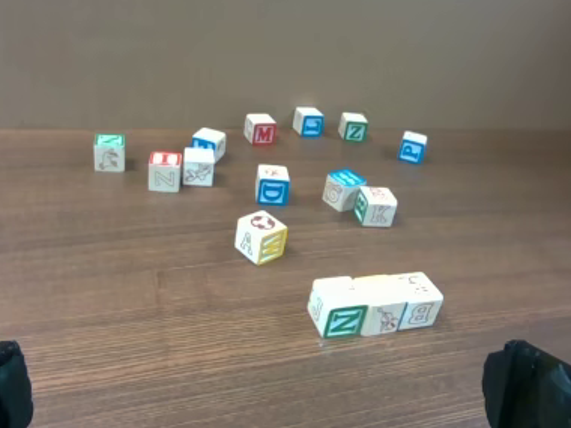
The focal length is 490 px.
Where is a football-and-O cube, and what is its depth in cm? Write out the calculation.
Location: (166, 161)
Opposite edges: (166, 152), (166, 191)
Span in the image = 191 − 152 = 39 px
Physical span ≈ 3.9 cm
Distance from the camera = focal length × physical span / span in the image = 490 × 3.9 / 39 = 49.0 cm
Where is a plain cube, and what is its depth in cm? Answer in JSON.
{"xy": [199, 156], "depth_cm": 49.0}
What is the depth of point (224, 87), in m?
0.623
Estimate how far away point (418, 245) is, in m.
0.460
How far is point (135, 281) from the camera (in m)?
0.366
